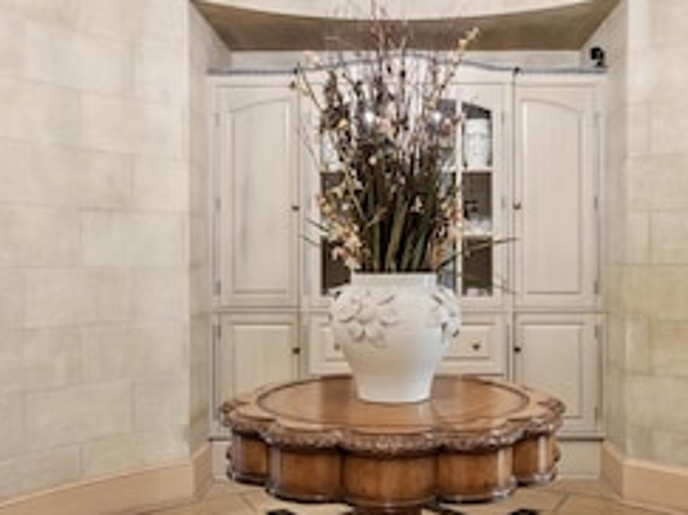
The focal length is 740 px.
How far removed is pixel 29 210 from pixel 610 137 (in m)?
2.95

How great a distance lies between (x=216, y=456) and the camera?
4.16m

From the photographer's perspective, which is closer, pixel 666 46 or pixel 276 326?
pixel 666 46

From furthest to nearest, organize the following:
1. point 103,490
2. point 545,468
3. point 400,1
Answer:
point 400,1 > point 103,490 > point 545,468

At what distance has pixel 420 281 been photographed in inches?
76.6

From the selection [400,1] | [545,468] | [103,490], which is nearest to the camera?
[545,468]

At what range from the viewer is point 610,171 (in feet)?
13.0

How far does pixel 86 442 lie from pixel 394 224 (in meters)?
2.30

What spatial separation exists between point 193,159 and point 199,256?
52cm

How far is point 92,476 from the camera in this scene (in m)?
3.54

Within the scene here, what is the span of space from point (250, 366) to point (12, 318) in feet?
4.41

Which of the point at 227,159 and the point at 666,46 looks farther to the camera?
the point at 227,159

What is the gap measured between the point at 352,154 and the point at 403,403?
684 millimetres

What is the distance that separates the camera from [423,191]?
76.5 inches

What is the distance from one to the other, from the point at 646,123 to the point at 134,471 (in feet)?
10.1

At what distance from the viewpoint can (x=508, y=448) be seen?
1.71 m

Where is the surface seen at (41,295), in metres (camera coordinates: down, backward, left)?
(0.18, -3.38, 1.33)

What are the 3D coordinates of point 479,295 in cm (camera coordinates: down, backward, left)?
(22, -410, -78)

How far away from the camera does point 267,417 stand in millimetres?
1831

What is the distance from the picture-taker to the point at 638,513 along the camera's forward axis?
351 centimetres

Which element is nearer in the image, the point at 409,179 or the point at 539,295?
the point at 409,179

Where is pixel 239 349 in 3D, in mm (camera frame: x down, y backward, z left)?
(528, -4209, 576)

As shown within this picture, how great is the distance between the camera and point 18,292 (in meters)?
3.29
